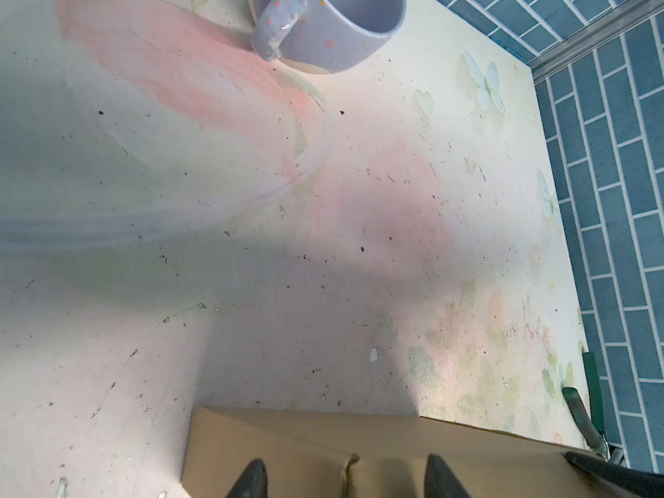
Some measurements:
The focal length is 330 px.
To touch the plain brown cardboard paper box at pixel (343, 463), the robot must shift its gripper 0.1 centimetres to the right, 0.1 centimetres up and 0.2 centimetres forward.
